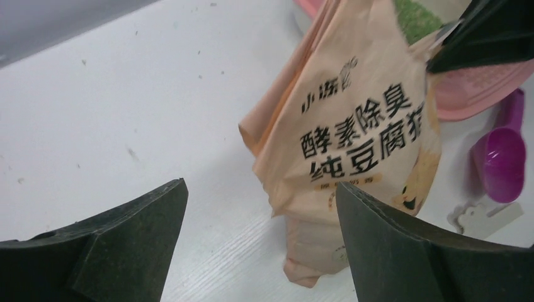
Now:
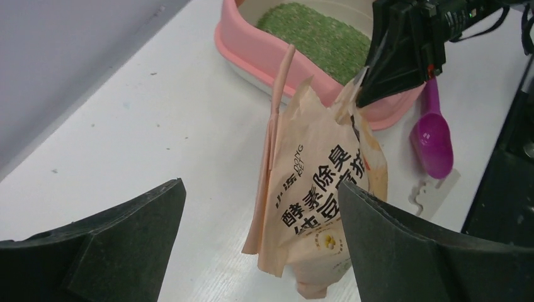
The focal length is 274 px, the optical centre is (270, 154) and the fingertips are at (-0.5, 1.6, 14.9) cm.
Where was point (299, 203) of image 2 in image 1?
[329, 129]
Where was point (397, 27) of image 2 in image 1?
out of view
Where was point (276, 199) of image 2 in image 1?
[305, 98]
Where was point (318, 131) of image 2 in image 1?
[382, 55]
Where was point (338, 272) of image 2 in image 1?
[340, 258]
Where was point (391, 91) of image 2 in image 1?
[480, 61]
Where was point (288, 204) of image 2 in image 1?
[316, 123]
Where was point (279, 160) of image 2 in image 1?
[326, 50]
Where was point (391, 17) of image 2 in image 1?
out of view
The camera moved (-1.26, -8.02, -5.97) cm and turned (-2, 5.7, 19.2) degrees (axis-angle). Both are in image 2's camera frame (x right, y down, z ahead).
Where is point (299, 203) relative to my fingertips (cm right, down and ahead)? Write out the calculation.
Same point in image 1: (329, 129)
Lens distortion: small
Corrected for the turn = (329, 129) rotated by (2, -5.7, -19.2) degrees = (289, 107)
Shift in y = 107 - 203 = -96 px
Pixels from centre = 107 - 154 = -47 px
Depth = (focal length * move down - pixels from centre * move ahead) / shift = (274 * (-8.02) - (-47) * (-5.97)) / (-96) = (-2197.48 - 280.59) / (-96) = -2478.07 / (-96) = 25.8 cm
Right of the camera = (x - centre x) * depth / focal length = (299 - 270) * 25.8 / 274 = 2.7 cm
Down from the camera = (y - centre y) * depth / focal length = (203 - 154) * 25.8 / 274 = 4.6 cm
Offset = (right, down, depth) - fingertips = (2.7, 4.6, 25.8) - (-0.5, 1.6, 14.9) = (3.2, 3.0, 10.9) cm
Between the fingers? no
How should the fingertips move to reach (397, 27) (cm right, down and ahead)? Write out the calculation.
Same point in image 1: out of view, so can't triangulate
Depth by eye ≈ 28.6 cm
Right of the camera ≈ 13.4 cm
Down from the camera ≈ -13.3 cm
Offset = (right, down, depth) - fingertips = (13.4, -13.3, 28.6) - (-0.5, 1.6, 14.9) = (13.9, -14.9, 13.7) cm
Between the fingers? no
